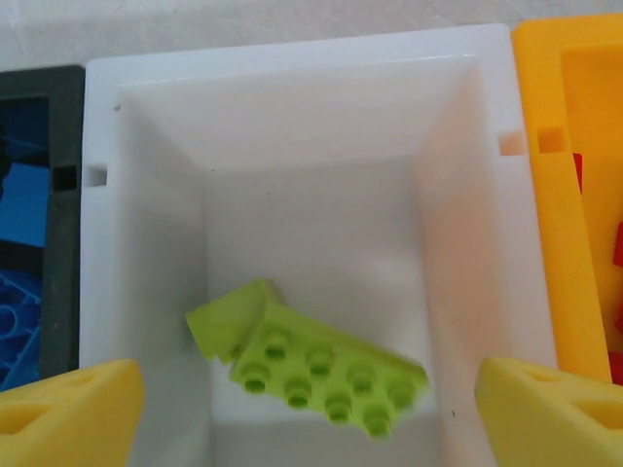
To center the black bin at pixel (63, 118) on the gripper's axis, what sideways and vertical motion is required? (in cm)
Left: 6.7 cm / up: 5.6 cm.
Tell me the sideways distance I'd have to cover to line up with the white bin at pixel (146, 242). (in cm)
Left: 5.0 cm.
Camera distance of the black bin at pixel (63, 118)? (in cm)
10.4 cm.
